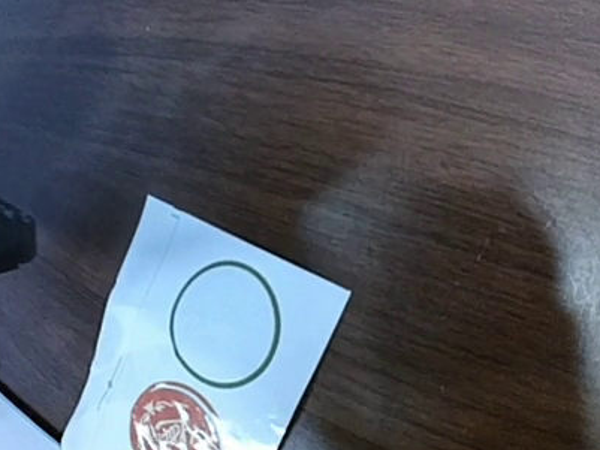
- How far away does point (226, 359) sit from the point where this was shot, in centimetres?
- 12.7 centimetres.
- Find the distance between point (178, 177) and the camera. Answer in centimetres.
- 14.1 centimetres.
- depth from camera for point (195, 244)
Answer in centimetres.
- 13.6 centimetres.
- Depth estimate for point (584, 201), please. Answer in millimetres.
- 97 millimetres.
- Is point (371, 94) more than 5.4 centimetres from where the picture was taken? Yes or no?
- Yes.
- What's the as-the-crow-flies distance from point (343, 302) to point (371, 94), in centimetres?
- 5.0 centimetres.
